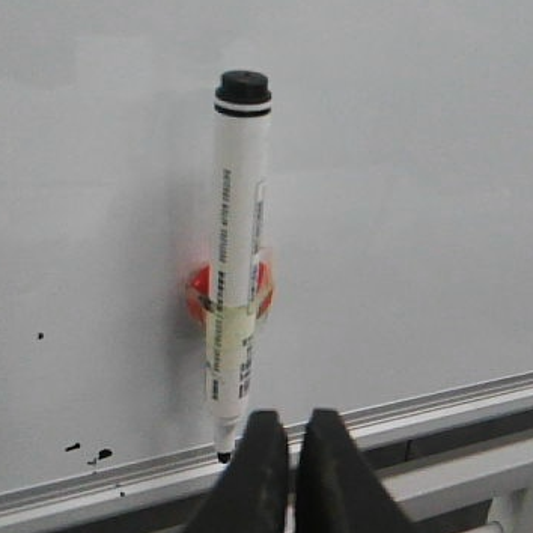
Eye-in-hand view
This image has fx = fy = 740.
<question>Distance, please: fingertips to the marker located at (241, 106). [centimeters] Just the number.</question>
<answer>10.6</answer>
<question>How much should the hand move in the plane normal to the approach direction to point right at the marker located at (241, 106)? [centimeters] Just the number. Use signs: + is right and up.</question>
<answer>[-1.3, 4.0]</answer>
